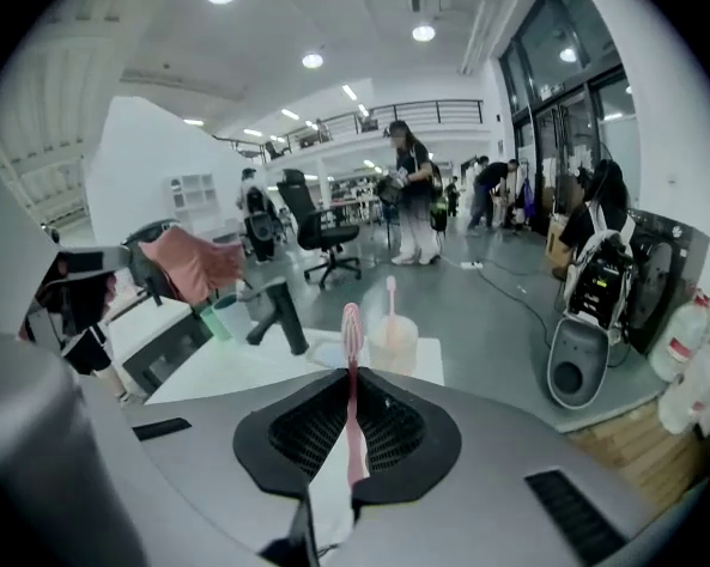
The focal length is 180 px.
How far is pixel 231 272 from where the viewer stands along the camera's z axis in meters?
1.41

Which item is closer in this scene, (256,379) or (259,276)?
(256,379)

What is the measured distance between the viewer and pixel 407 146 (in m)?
1.42

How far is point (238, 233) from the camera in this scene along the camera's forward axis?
10.937 ft

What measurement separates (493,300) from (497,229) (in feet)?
9.84

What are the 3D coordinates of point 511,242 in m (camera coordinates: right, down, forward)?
(2.506, -0.658, 2.328)

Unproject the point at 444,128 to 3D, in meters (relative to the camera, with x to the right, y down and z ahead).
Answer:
(2.430, -4.181, 3.689)

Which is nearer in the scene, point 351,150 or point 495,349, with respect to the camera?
point 495,349

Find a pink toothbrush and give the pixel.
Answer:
(352, 427)

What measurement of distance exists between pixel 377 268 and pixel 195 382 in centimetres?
181.2

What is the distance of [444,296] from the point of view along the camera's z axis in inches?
52.66

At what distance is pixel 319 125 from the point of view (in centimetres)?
481.3

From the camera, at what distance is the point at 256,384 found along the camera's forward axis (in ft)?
1.04

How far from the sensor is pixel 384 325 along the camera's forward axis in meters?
0.31

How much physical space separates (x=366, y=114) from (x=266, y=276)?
568.1 centimetres

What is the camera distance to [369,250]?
2.60 meters

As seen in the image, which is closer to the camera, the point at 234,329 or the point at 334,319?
the point at 234,329

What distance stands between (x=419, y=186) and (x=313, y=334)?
5.581 ft
